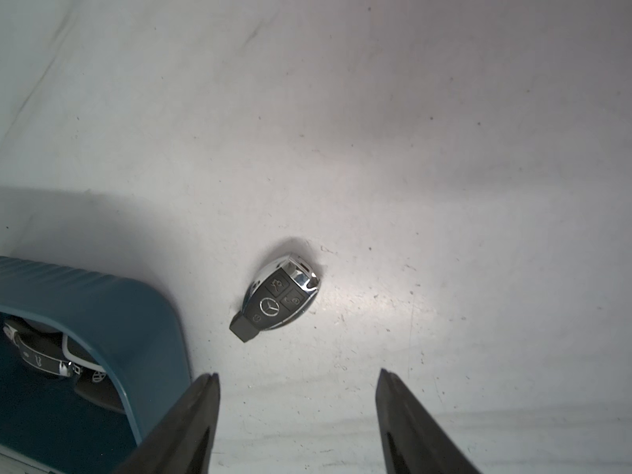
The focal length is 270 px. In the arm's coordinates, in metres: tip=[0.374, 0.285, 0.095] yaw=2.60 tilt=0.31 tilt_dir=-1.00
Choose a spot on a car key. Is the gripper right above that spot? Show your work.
Car key: at (277, 301)
Where the gripper would land: (334, 283)
Offset right in the image ≈ -0.033 m
Offset up in the image ≈ -0.009 m
Image right, in the arm's axes = (cos(yaw), sin(yaw)) = (cos(2.60), sin(2.60)) = (-0.857, 0.516)
Image up, in the arm's axes = (-sin(yaw), cos(yaw)) = (-0.516, -0.857)
Move = offset right × image right + offset up × image up = -0.033 × (-0.857, 0.516) + (-0.009) × (-0.516, -0.857) = (0.033, -0.009) m
New position = tip + move = (0.374, 0.285) + (0.033, -0.009) = (0.407, 0.276) m
Distance to move = √(0.033² + (-0.009)²) = 0.034 m
Lined up (within 0.02 m)? 0.034 ≥ 0.02, so no
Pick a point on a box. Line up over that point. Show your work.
Box: at (93, 295)
Where the gripper would land: (334, 283)
Offset right in the image ≈ -0.152 m
Offset up in the image ≈ -0.012 m
Image right, in the arm's axes = (cos(yaw), sin(yaw)) = (cos(2.60), sin(2.60)) = (-0.857, 0.516)
Image up, in the arm's axes = (-sin(yaw), cos(yaw)) = (-0.516, -0.857)
Move = offset right × image right + offset up × image up = -0.152 × (-0.857, 0.516) + (-0.012) × (-0.516, -0.857) = (0.136, -0.068) m
New position = tip + move = (0.374, 0.285) + (0.136, -0.068) = (0.510, 0.217) m
Distance to move = √(0.136² + (-0.068)²) = 0.152 m
Lined up before moving (within 0.02 m)? 0.152 ≥ 0.02, so no
